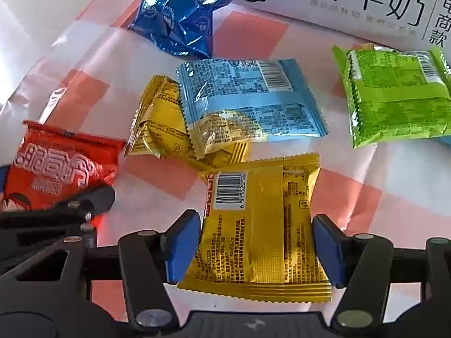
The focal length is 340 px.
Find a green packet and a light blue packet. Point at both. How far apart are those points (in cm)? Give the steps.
Green packet: pixel (401, 98), depth ≈ 19.1 cm
Light blue packet: pixel (247, 102), depth ≈ 21.1 cm
Difference across the image ≈ 9.3 cm
Depth difference = 21.1 − 19.1 = 2.0 cm
Straight-line distance = √(difference across the image² + depth difference²) = √(9.3² + 2.0²) = 9.5 cm
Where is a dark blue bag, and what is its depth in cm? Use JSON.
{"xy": [183, 11], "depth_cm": 22.7}
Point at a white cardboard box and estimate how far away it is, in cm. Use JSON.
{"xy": [379, 2], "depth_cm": 21.3}
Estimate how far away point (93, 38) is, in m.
0.29
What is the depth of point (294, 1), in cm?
24.8
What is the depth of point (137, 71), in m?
0.26
